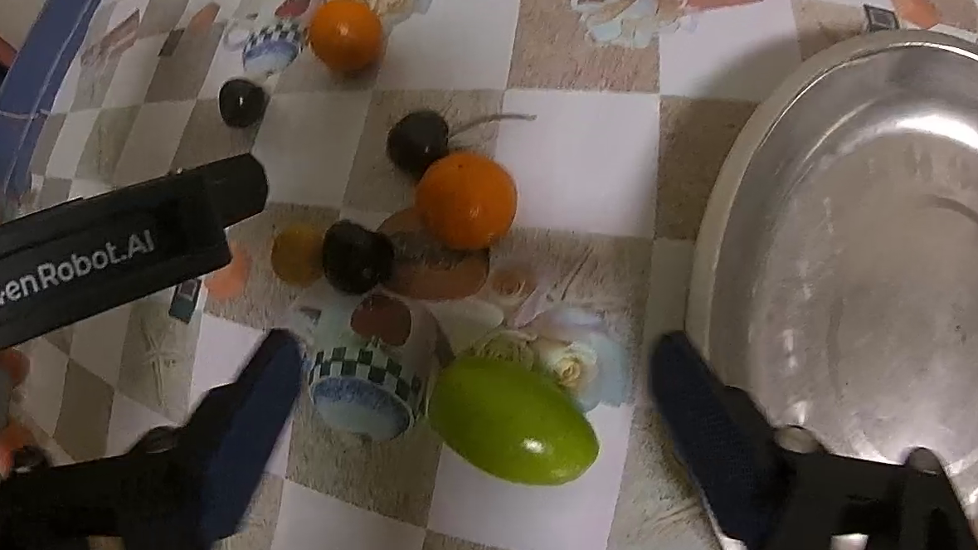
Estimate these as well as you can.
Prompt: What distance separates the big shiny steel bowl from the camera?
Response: The big shiny steel bowl has a depth from the camera of 15.3 cm.

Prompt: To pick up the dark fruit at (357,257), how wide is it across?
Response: The estimated width of the dark fruit at (357,257) is 2.9 cm.

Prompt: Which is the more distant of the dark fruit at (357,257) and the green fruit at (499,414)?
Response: Of the dark fruit at (357,257) and the green fruit at (499,414), the camera is farther from the dark fruit.

